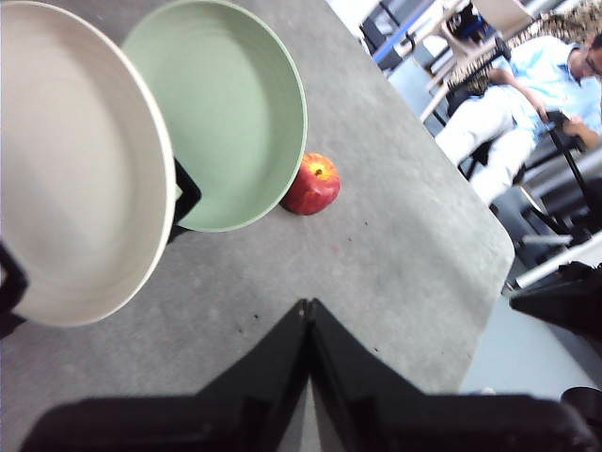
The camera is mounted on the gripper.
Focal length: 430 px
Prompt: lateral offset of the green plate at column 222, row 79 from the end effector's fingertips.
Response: 7.6 cm to the left

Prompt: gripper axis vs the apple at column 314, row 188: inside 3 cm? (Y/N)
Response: N

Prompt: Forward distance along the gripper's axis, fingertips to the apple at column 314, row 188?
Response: 37.0 cm

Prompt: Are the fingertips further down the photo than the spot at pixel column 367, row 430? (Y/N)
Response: N

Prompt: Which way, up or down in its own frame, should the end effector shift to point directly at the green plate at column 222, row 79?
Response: up

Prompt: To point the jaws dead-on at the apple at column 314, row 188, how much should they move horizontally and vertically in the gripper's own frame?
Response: 0.7 cm to the right, 6.0 cm down

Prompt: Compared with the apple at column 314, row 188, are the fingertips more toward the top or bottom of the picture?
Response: bottom

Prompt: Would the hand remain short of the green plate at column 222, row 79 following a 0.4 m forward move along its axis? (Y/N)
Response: N

